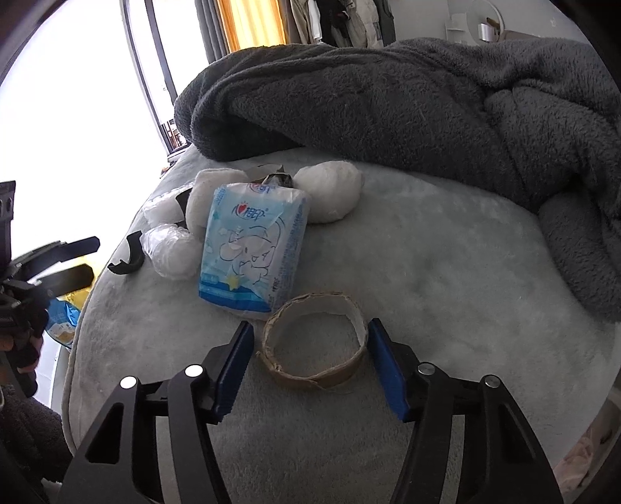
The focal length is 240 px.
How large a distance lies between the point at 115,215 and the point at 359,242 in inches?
64.60

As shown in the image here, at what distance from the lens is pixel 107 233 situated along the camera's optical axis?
1.044 meters

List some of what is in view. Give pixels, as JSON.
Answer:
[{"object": "brown cardboard tape ring", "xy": [314, 345]}]

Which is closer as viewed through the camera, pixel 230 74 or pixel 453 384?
pixel 453 384

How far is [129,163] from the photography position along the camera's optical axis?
130.9cm

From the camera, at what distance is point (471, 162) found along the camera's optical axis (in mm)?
196

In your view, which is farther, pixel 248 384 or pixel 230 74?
pixel 230 74

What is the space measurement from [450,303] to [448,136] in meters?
0.185

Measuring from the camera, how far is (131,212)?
51.78 inches

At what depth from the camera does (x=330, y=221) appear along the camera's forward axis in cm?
18.2

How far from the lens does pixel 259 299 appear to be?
4.81 inches

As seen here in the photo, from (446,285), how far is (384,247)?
0.051 m

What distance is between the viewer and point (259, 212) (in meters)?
0.125

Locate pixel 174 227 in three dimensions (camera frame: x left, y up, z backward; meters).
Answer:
(0.106, 0.026, -0.164)

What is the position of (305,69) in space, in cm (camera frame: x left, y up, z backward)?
(0.6, 25.5, -24.2)

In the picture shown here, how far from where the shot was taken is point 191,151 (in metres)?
0.467

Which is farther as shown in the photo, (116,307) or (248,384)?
(116,307)

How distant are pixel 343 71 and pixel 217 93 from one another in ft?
0.561
